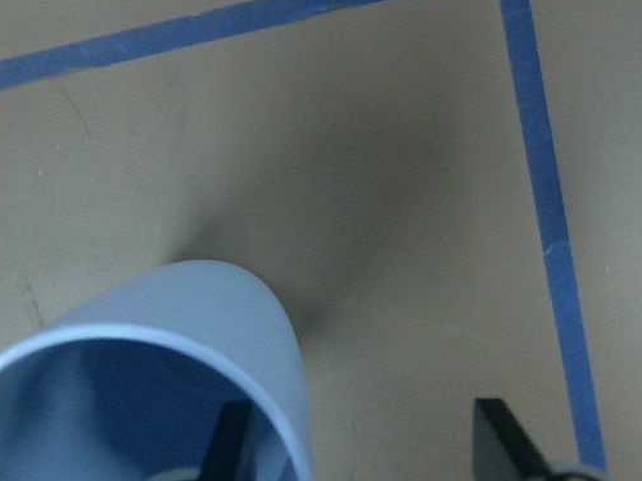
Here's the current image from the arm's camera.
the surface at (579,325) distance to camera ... 0.218 metres.
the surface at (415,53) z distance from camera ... 0.199 metres.
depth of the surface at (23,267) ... 0.217 metres.
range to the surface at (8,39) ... 0.201 metres.
